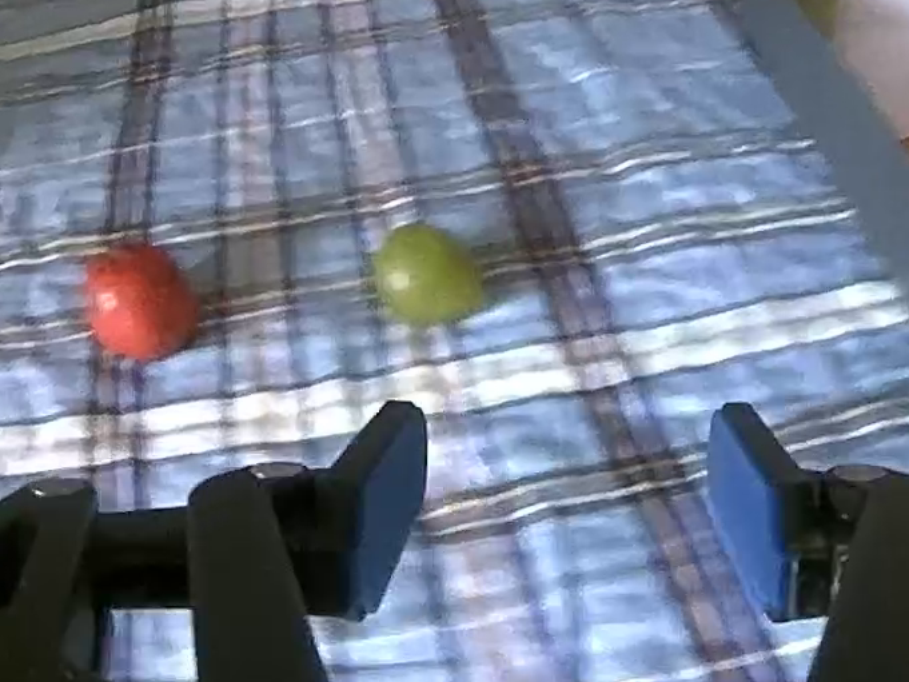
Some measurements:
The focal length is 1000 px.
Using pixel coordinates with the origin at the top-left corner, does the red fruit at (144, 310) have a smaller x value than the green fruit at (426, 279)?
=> yes
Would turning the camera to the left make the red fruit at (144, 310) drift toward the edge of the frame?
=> no
